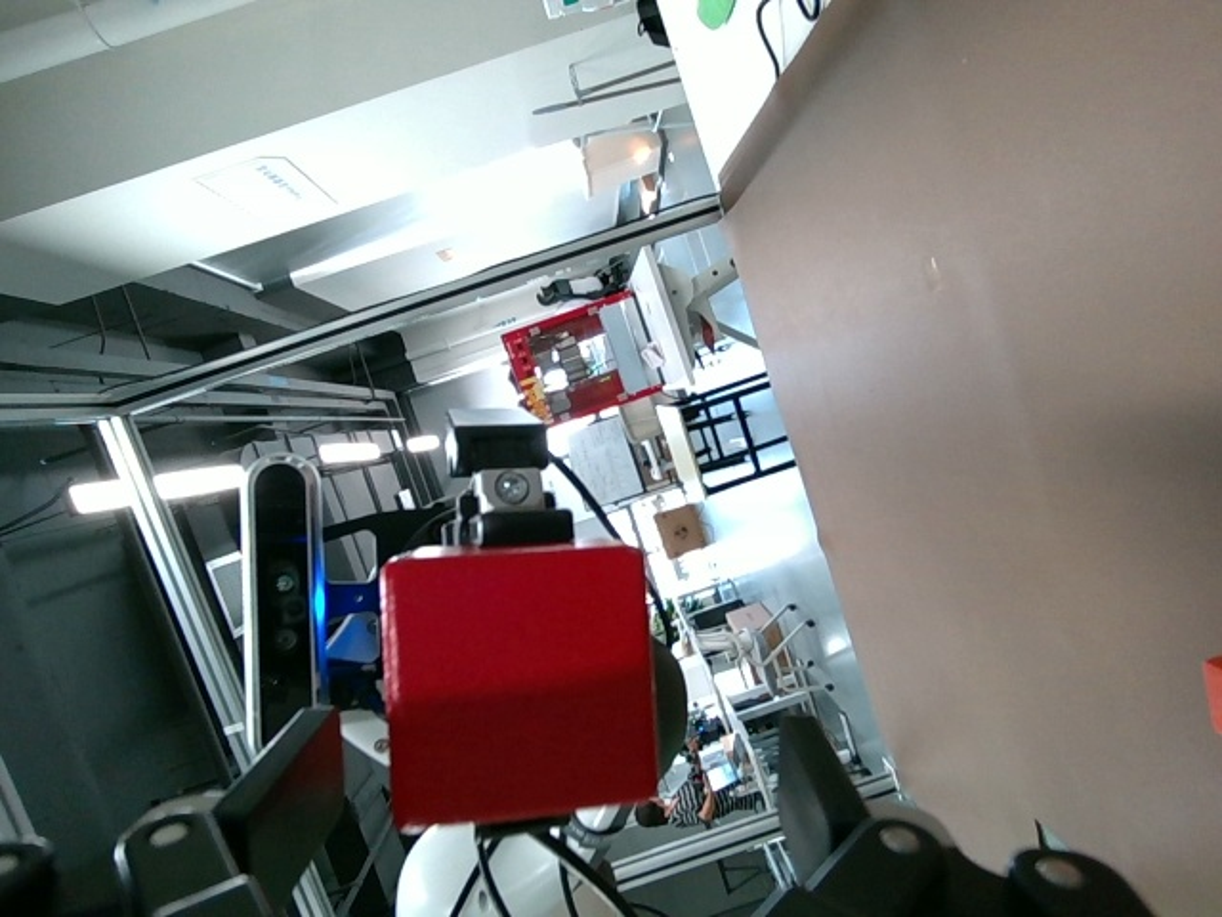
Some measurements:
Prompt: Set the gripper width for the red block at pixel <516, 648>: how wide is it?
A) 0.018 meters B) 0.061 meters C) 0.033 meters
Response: B) 0.061 meters

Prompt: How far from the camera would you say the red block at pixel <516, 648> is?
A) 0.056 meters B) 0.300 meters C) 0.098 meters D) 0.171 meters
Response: D) 0.171 meters

